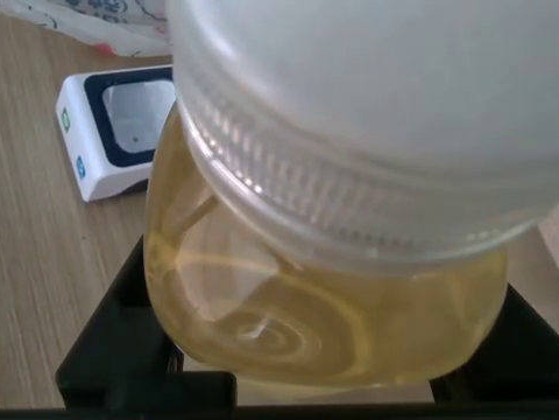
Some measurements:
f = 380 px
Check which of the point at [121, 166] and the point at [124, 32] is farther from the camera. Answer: the point at [124, 32]
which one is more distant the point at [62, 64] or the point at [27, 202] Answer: the point at [62, 64]
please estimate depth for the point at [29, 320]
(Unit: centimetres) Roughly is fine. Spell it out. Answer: twenty-seven centimetres
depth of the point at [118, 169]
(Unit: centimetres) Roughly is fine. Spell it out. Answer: twenty-nine centimetres
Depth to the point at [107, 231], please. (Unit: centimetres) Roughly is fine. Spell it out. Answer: thirty-three centimetres
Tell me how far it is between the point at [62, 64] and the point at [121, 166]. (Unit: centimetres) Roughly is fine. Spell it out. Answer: fifteen centimetres
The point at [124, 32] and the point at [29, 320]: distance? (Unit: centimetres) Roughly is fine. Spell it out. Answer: twenty-six centimetres
